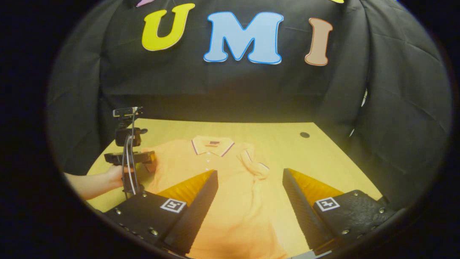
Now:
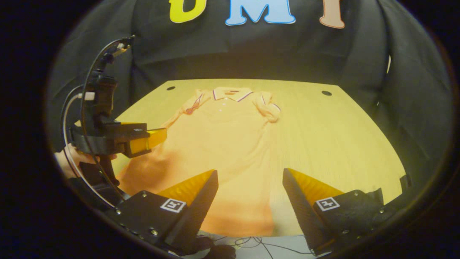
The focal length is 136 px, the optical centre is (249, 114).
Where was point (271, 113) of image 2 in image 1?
[260, 172]
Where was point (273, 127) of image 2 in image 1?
[263, 184]
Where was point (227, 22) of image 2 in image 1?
[206, 57]
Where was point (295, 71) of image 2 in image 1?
[273, 113]
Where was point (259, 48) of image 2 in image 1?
[238, 90]
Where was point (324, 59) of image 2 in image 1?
[303, 99]
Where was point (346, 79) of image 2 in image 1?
[322, 115]
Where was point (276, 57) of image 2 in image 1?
[255, 100]
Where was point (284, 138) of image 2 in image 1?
[277, 197]
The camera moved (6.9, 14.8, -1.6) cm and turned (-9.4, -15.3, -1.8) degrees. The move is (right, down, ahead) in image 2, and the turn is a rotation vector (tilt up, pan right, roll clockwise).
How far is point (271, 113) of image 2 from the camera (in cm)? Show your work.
Same point in image 1: (260, 172)
Lens distortion: too large to triangulate
Depth ~ 40.5 cm
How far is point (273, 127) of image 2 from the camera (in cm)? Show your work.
Same point in image 1: (263, 184)
Lens distortion: too large to triangulate
Depth ~ 38.3 cm
